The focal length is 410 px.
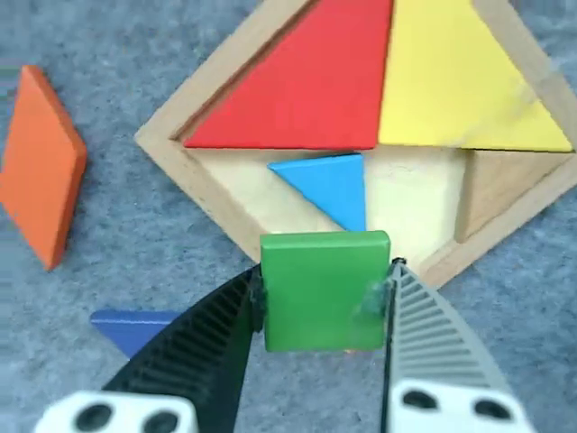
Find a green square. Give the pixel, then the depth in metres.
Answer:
[324,288], 0.116 metres

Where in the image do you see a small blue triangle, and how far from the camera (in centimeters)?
(334, 184), 14.4 centimeters

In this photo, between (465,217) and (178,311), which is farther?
(178,311)

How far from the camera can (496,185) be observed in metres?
0.14

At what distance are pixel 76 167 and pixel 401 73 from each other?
0.12m

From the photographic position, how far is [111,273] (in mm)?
167

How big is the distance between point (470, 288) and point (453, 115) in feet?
0.23

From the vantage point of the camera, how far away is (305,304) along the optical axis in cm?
11.8

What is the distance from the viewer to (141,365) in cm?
8.6

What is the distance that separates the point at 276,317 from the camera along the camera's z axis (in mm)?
120

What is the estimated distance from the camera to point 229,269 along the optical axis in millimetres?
165

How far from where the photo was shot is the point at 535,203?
0.14 metres

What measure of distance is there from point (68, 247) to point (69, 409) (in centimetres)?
10.9

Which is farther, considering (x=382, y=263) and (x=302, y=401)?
(x=302, y=401)

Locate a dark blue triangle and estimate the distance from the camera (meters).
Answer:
(135,326), 0.163 meters

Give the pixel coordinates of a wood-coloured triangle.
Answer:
(500, 180)

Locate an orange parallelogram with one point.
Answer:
[41, 176]

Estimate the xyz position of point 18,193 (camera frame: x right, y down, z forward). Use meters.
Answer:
(-0.100, -0.009, 0.150)

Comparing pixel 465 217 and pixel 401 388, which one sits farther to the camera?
pixel 465 217

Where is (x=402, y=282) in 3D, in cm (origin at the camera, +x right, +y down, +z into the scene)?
(3.1, 1.8, 11.2)

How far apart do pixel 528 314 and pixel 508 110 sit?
3.22 inches

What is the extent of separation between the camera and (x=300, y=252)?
0.11 meters
